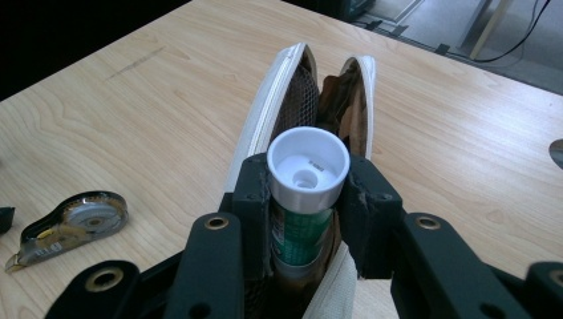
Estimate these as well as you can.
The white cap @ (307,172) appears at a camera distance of 9.7 centimeters.
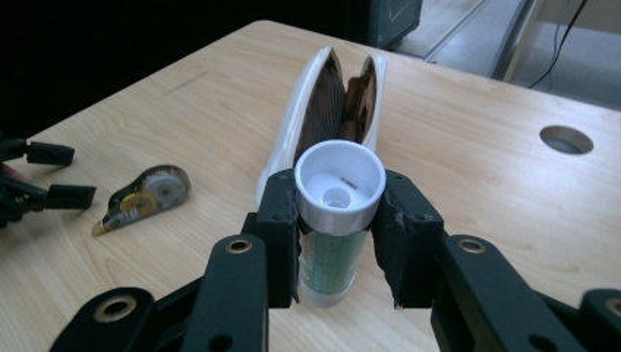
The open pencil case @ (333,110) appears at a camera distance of 30.9 centimeters.
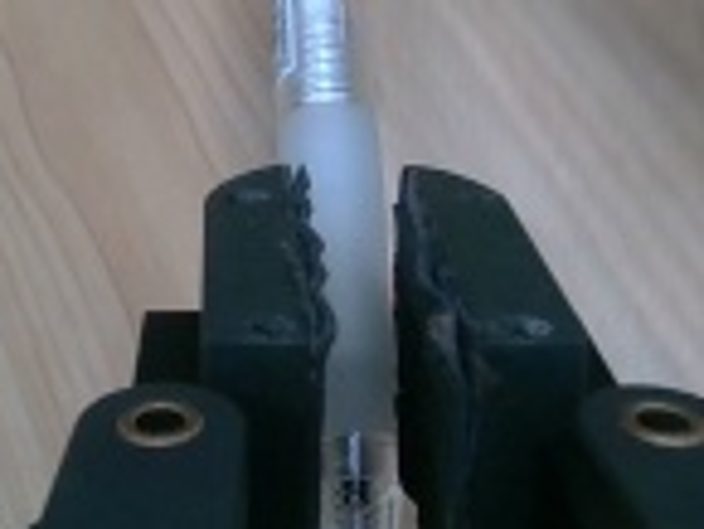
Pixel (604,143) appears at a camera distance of 14.8 centimeters.
